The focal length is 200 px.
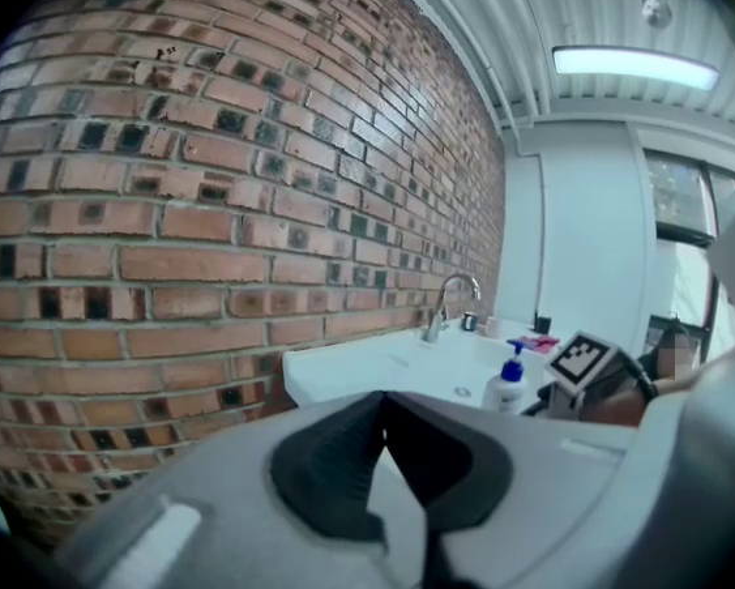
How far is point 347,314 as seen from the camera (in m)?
0.476

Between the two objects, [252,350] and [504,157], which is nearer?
[252,350]

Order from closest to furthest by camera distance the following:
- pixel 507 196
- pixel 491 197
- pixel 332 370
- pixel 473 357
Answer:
pixel 332 370 < pixel 473 357 < pixel 491 197 < pixel 507 196

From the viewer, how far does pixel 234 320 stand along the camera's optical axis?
0.992 feet

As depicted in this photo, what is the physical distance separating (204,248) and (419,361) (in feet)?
1.797

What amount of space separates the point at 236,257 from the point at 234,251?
0.012m

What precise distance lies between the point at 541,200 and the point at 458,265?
134.9 centimetres

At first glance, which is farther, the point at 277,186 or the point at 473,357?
the point at 473,357

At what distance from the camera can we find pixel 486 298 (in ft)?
4.463

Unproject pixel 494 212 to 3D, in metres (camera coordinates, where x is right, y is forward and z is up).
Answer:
(0.926, 1.229, 0.609)

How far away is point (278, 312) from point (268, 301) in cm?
3.1

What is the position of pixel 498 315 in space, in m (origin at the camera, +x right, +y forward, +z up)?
(1.191, 1.589, -0.192)

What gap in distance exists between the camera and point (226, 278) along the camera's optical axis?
0.284m

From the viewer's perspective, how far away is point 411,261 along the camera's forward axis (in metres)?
0.617

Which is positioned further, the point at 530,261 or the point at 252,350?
the point at 530,261

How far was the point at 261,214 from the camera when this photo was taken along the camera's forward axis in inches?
11.98

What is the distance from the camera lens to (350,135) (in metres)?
0.382

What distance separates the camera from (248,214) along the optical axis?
0.289 metres

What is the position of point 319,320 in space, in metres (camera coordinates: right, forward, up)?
(-0.106, 0.423, -0.057)

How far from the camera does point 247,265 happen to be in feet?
0.999

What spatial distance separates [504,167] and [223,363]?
2.319 meters

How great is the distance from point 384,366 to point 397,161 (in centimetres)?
56.6

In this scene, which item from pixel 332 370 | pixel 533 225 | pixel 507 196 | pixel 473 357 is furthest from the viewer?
pixel 507 196
